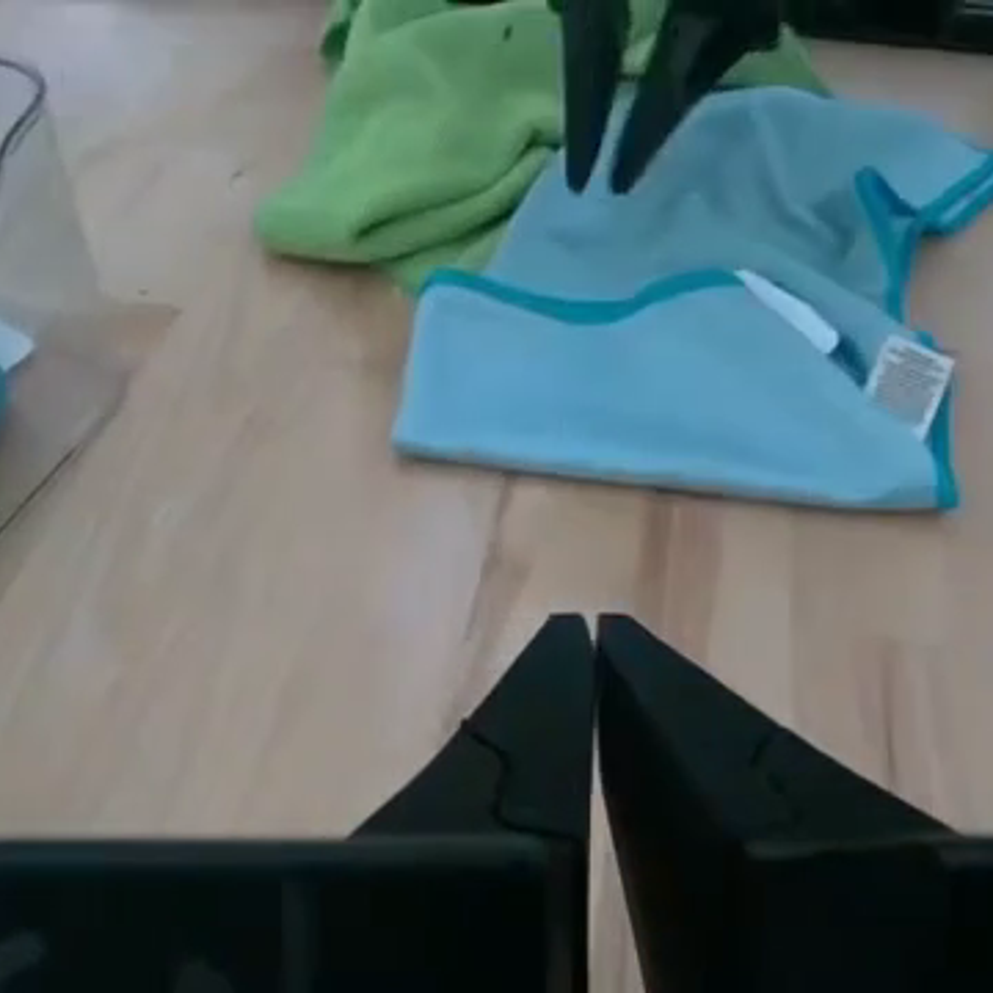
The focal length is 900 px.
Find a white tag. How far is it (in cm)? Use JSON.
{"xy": [908, 376], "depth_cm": 29.9}
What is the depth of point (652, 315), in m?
0.328
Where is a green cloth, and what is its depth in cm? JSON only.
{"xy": [437, 142], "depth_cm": 37.0}
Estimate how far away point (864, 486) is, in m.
0.284
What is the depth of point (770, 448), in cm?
29.2
